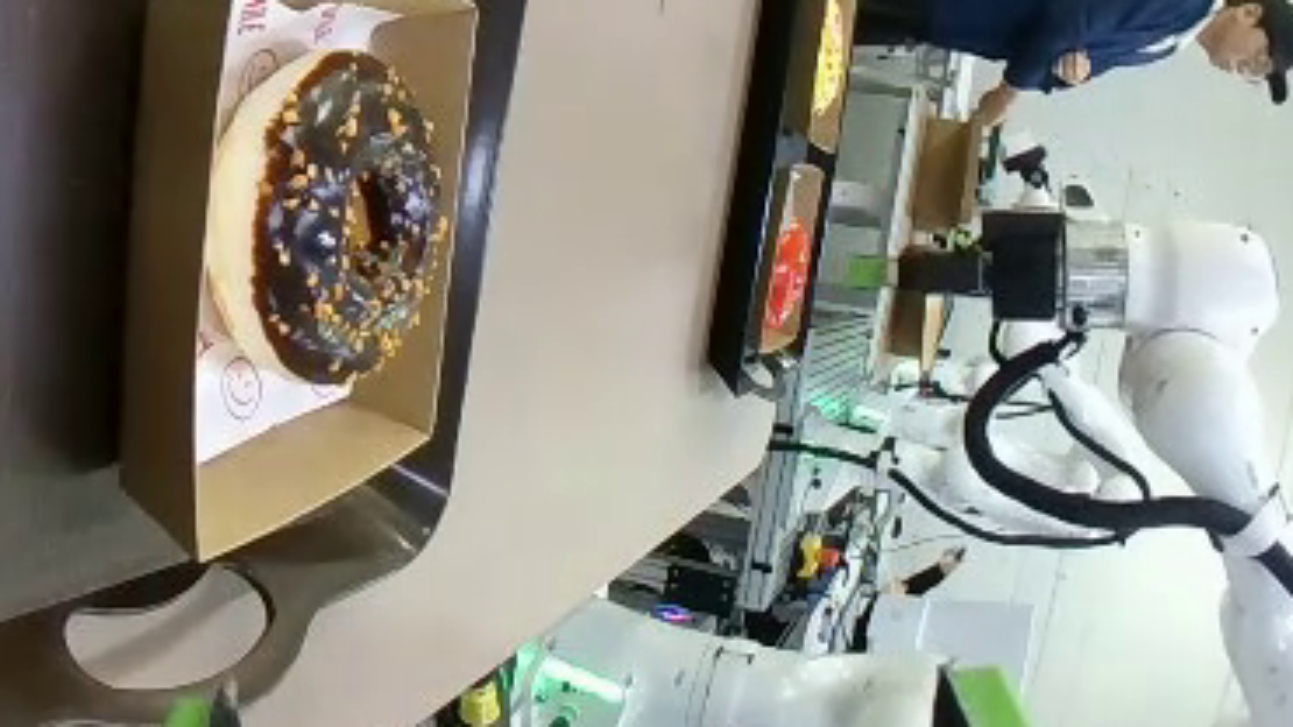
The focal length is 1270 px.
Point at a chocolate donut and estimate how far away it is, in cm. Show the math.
Position in the image: (330, 228)
Edges: (326, 54), (326, 382)
Size in the image = 382 - 54 = 328 px
Real size ~ 8.9 cm
Depth = focal length * real size / size in the image = 1270 * 8.9 / 328 = 34.5 cm
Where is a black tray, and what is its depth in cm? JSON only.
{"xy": [770, 148], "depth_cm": 90.5}
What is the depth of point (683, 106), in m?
0.763
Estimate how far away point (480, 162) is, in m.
0.445
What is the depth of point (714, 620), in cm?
272.8
